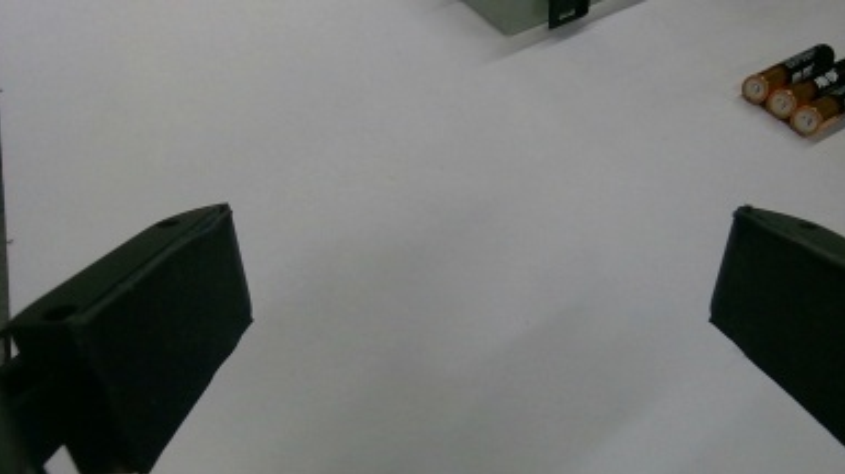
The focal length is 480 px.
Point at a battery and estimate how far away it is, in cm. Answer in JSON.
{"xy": [813, 60], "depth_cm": 23.6}
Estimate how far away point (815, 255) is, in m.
0.07
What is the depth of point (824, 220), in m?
0.20
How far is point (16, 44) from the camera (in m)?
0.29
